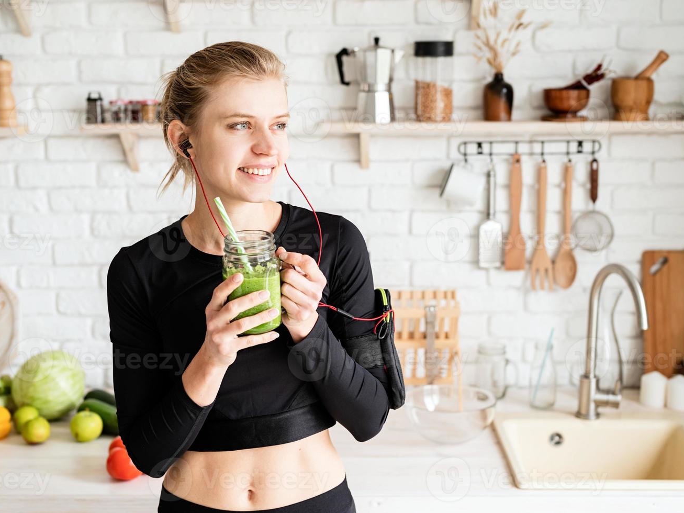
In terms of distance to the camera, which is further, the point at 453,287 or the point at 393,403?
the point at 453,287

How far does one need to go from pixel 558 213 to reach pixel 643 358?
1.61ft

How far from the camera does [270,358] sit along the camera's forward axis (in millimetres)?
1128

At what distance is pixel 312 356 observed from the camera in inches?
40.6

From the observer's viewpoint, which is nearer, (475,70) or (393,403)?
(393,403)

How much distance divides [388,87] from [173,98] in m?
0.87

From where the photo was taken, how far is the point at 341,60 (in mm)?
1920

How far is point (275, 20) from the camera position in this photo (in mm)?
1958

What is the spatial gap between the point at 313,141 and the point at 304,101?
11 centimetres

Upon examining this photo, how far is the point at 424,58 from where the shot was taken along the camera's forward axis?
193cm

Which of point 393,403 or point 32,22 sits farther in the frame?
point 32,22

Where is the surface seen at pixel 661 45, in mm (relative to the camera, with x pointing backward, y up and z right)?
(-1944, 576, 873)

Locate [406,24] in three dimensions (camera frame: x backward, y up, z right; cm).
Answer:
(-195, 63, 18)

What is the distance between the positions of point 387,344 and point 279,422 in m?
0.21

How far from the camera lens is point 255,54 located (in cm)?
109

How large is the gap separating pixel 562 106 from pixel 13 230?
5.23 feet

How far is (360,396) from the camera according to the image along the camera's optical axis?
110cm

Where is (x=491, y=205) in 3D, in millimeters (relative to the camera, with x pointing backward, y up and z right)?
(-2020, 143, 425)

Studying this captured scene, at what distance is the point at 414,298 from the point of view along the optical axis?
2034 millimetres

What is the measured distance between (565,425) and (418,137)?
87 centimetres

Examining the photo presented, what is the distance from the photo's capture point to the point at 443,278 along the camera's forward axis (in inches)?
81.8
